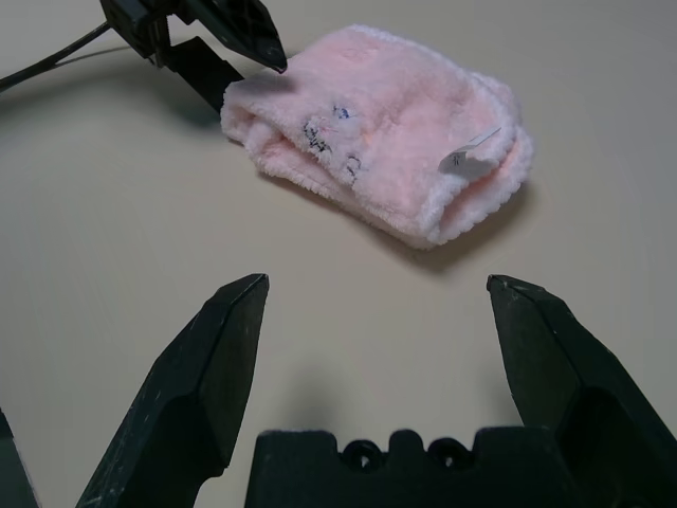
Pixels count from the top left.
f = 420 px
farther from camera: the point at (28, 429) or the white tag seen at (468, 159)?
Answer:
white tag seen at (468, 159)
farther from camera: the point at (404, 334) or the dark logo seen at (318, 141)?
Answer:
dark logo seen at (318, 141)
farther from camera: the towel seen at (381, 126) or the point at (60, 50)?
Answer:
point at (60, 50)
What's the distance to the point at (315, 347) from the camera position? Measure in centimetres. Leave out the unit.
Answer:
16.3
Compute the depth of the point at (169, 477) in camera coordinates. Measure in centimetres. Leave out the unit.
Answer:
7.4
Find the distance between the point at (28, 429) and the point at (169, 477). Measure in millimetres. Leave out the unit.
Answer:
98
